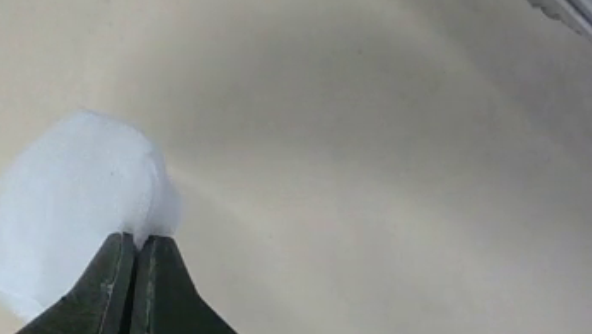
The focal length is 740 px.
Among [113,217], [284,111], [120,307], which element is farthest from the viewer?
[284,111]

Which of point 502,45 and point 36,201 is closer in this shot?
point 36,201

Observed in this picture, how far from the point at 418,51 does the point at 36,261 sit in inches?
5.42

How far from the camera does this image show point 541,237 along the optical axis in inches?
10.68

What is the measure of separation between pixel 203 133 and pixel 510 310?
130 mm

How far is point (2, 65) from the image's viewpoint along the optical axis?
0.730 ft

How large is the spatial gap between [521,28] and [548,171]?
5.1 cm

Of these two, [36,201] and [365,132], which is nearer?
[36,201]

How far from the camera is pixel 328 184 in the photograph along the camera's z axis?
0.25 m

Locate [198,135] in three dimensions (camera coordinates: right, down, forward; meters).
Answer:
(-0.032, -0.010, 0.240)

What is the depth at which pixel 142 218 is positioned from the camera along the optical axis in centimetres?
14.6

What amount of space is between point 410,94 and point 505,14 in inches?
1.45

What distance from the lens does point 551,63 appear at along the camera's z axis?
9.74 inches

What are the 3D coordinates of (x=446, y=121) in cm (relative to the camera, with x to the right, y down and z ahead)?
(4.7, -1.5, 25.0)

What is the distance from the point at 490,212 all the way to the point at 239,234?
8.5 cm

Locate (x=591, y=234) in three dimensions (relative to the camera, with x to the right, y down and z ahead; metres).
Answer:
(0.099, 0.023, 0.273)

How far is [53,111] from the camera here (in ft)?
0.76

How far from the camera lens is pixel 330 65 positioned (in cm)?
23.7

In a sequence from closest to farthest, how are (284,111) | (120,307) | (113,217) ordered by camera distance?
(120,307)
(113,217)
(284,111)

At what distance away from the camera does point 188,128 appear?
0.784ft

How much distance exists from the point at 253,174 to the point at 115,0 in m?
0.07

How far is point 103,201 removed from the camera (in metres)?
0.15
